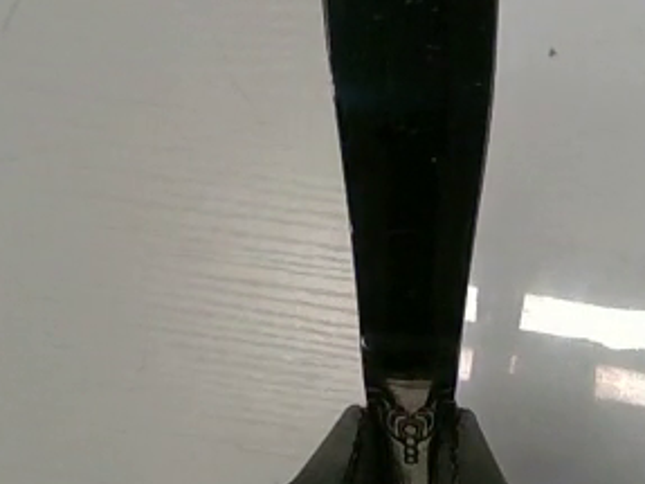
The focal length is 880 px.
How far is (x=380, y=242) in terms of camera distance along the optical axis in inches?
4.02

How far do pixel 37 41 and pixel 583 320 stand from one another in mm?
181

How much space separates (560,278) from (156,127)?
0.125 meters

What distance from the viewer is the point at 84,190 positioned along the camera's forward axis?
0.890 ft

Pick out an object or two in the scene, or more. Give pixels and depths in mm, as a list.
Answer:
- silver utensil [407, 118]: 93 mm

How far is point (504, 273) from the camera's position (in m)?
0.236

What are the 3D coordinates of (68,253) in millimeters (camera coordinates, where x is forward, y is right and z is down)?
(269, -73, 4)

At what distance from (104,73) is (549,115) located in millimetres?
131

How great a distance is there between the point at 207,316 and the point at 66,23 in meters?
0.099

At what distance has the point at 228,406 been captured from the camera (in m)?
0.250

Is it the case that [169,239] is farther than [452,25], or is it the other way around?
[169,239]

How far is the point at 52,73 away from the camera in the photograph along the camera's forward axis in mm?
280

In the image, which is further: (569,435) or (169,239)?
(169,239)

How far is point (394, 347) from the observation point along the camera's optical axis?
0.367 ft

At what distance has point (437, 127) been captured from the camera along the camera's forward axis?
0.093 m

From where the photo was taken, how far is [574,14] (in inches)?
9.63

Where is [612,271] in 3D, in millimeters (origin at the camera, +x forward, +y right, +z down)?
(230, 78, 8)
